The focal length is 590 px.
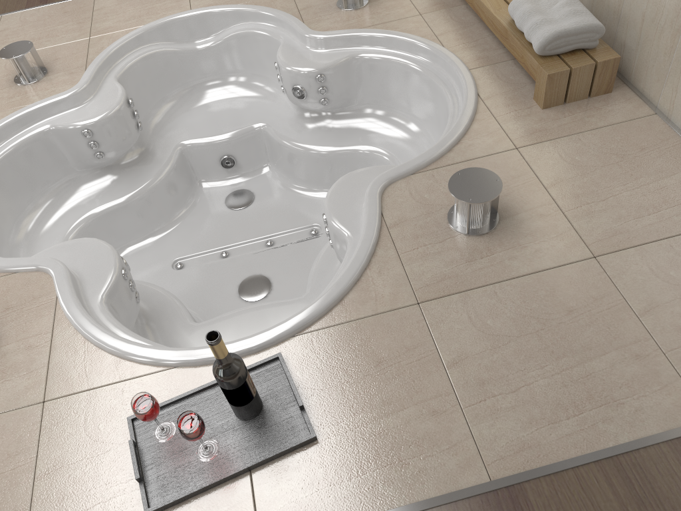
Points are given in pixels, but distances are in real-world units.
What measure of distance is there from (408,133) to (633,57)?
3.10ft

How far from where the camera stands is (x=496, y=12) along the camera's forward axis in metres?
2.26

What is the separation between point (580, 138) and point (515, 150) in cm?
21

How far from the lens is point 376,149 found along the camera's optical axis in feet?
8.69

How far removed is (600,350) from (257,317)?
3.77 feet

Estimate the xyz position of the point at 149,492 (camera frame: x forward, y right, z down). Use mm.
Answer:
(1306, -422, 525)

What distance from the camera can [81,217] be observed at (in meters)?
2.58

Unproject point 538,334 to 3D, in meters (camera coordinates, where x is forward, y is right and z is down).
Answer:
(1.46, 0.49, 0.20)

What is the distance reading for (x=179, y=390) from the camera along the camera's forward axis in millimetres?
1480

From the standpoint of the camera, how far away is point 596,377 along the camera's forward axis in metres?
1.37

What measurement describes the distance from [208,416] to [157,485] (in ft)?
0.60

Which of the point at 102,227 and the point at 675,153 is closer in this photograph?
the point at 675,153

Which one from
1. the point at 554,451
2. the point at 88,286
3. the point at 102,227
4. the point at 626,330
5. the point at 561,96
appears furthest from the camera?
the point at 102,227

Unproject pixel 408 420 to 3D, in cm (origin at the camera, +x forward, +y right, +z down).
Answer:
(136, 16, 38)

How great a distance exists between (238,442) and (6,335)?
80 cm

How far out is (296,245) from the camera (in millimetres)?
2646

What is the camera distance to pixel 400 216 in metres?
1.79

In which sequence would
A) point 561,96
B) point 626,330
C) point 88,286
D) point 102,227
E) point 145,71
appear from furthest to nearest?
point 145,71, point 102,227, point 561,96, point 88,286, point 626,330

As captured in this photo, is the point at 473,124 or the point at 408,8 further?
the point at 408,8

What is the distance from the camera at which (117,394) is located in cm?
149

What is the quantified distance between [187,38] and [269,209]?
37.4 inches

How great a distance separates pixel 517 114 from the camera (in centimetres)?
205

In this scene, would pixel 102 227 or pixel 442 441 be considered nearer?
pixel 442 441
